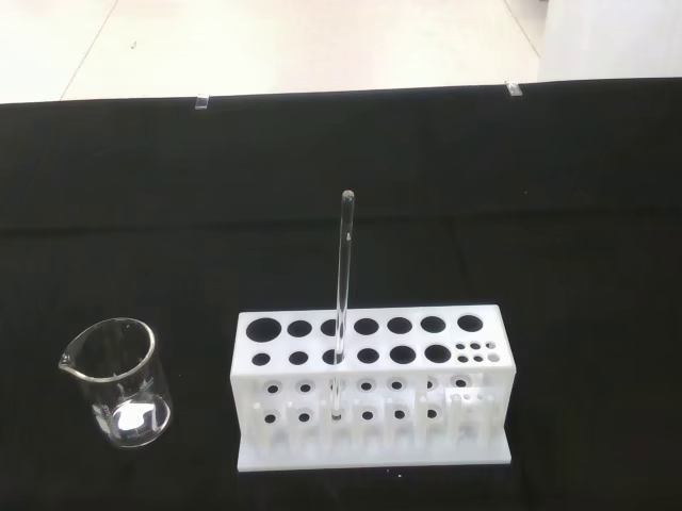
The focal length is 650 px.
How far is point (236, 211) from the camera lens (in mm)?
832

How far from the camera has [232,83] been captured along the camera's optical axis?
2228 mm

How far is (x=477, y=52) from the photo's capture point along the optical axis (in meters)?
2.388

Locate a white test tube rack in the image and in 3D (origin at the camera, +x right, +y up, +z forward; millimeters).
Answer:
(370, 386), at (21, -106, 526)

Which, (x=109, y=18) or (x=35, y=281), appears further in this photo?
(x=109, y=18)

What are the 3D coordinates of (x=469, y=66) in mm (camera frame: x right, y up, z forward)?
(440, 669, 2300)

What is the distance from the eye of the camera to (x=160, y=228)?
31.78 inches

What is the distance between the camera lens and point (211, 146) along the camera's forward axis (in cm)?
95.1

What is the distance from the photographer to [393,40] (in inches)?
97.55

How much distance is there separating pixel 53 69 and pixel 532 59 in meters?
1.686

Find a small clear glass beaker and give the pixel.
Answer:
(117, 381)

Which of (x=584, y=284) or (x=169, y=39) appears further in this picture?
(x=169, y=39)

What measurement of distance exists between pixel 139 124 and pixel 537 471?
76.1 cm

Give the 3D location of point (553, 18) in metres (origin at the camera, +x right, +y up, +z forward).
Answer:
(0.598, 0.682, 1.879)

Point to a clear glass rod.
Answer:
[342,297]

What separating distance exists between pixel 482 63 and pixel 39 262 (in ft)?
6.245

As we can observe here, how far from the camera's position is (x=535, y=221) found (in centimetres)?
80.6

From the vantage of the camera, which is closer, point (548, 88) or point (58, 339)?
point (58, 339)

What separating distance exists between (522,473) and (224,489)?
0.248 m

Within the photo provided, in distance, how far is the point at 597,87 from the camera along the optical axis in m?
1.070
